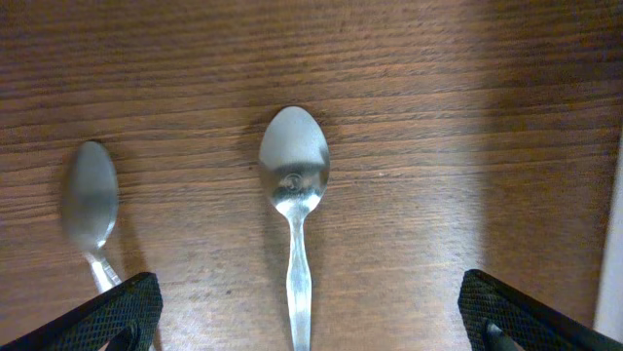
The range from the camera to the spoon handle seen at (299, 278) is 14.5 cm.
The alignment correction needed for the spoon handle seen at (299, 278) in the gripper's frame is 0.5 cm to the left and 3.4 cm down.
